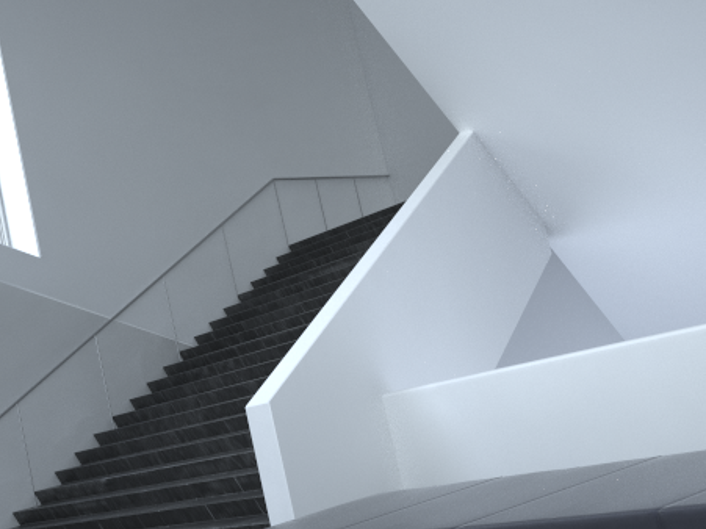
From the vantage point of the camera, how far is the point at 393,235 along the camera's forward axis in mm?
13343

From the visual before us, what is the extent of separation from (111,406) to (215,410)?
3.11 m

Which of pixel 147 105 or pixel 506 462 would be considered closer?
pixel 506 462

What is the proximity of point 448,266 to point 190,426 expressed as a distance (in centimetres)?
352

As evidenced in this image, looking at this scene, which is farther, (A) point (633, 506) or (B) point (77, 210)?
(B) point (77, 210)

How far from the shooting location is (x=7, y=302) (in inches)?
687

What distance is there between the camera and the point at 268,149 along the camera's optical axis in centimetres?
2244

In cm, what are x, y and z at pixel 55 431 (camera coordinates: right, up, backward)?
(-372, -207, -1763)

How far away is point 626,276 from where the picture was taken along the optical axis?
1765 cm

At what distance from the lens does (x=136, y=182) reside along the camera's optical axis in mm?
19805

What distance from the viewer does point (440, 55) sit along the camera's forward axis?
1462 centimetres

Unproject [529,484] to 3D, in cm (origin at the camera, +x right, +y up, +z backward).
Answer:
(89, -110, -709)

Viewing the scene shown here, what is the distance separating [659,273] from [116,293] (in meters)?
7.24

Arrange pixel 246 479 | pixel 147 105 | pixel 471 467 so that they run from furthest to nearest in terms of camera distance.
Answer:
pixel 147 105 > pixel 246 479 > pixel 471 467

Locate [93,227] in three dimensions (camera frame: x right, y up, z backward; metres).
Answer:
(-3.53, 0.51, -18.92)

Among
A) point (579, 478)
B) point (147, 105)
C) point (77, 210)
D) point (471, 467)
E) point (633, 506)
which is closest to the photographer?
point (633, 506)

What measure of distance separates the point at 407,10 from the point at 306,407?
4847 mm

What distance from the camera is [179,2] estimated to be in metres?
21.5

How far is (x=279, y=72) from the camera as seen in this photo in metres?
23.2

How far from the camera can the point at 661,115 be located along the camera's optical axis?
45.0ft

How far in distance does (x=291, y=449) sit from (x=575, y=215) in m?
6.99

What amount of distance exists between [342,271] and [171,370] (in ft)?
9.37

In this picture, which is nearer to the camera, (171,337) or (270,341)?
(270,341)
